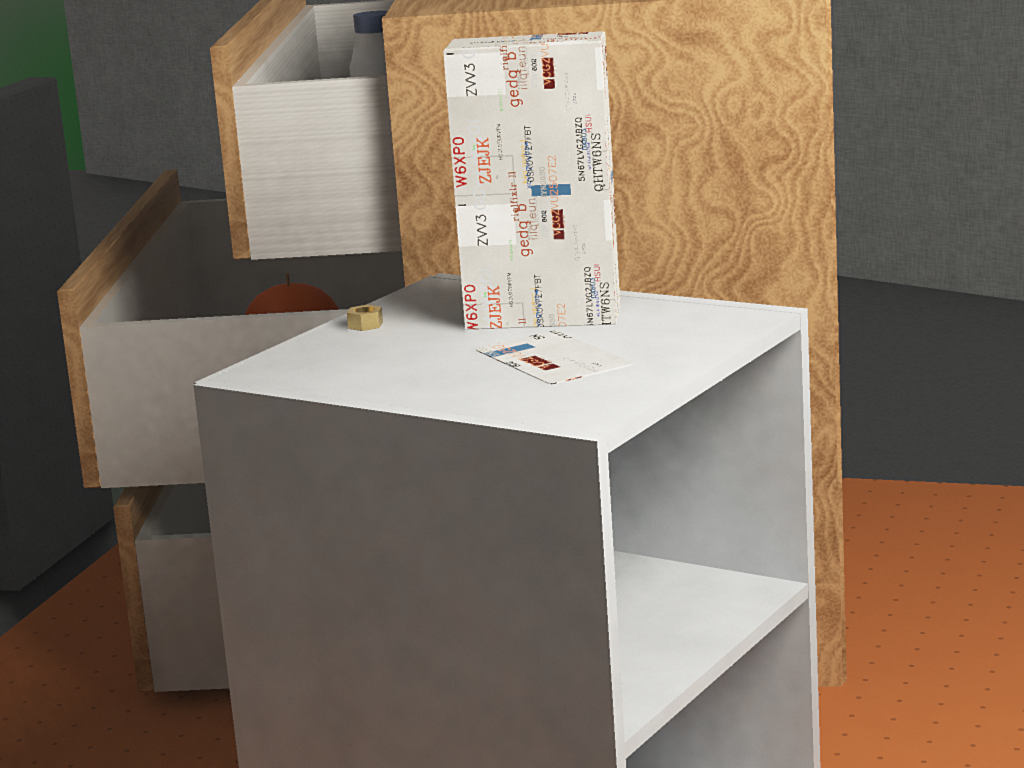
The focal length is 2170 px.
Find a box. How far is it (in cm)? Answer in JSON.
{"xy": [533, 180], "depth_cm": 124.9}
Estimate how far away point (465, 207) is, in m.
1.258
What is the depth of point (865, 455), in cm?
403.3
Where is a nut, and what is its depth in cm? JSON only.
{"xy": [364, 317], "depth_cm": 129.3}
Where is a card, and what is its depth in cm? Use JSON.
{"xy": [553, 357], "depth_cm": 121.5}
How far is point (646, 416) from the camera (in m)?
1.119
